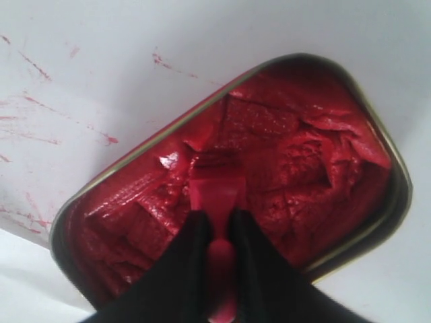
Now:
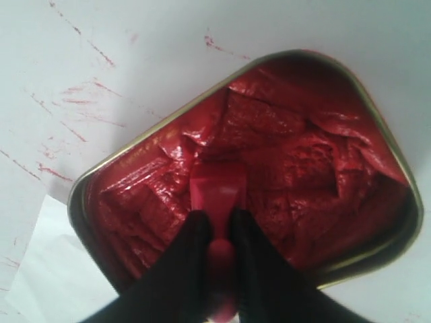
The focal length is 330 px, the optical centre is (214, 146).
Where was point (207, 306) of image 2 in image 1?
moved
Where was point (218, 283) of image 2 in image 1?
moved
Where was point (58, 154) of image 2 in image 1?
out of view
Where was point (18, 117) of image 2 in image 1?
out of view
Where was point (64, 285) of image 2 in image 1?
out of view
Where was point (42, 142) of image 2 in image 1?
out of view
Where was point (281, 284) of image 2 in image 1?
on the gripper
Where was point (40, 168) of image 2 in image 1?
out of view
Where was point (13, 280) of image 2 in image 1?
out of view
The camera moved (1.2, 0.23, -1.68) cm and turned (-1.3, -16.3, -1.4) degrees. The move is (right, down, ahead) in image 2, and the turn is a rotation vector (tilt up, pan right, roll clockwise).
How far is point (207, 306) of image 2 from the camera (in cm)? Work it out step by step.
Same point in image 1: it moved, so can't triangulate
Depth: about 9.9 cm
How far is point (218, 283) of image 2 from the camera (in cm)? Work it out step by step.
Same point in image 1: it moved, so can't triangulate
Depth: about 9.8 cm
